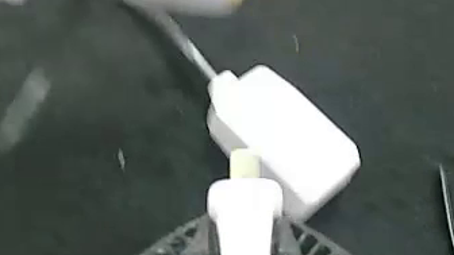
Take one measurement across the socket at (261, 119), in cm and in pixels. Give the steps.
Real size ≈ 5.8 cm
Opposite edges: (217, 74), (335, 195)
Apparent size = sqrt((335 - 217)^2 + (195 - 74)^2) = 169 px
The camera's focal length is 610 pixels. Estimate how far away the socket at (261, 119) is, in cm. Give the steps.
Depth = focal length * real size / apparent size = 610 * 5.8 / 169 = 20.9 cm
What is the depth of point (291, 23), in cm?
24.6
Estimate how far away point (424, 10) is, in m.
0.27
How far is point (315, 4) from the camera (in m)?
0.25
